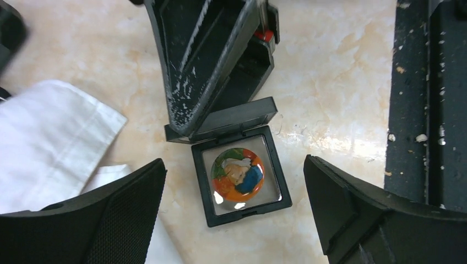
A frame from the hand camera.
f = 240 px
Still short of the spot near <49, 137> after the jaws advance 81 millimeters straight ahead?
no
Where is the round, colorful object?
It is inside the small open dark-framed case.
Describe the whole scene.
Two dark gripper fingers reach in from the bottom of the view over a light, marbled surface. Between and beyond them is a small open dark-framed case with a round, colorful object inside, and a larger black object stands just behind it. White cloth lies on the left, and a dark, worn-looking strip runs along the right.
Determine whether the spot near <49, 137> is positioned to the right of the gripper in the frame.
no
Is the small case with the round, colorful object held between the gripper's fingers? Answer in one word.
No
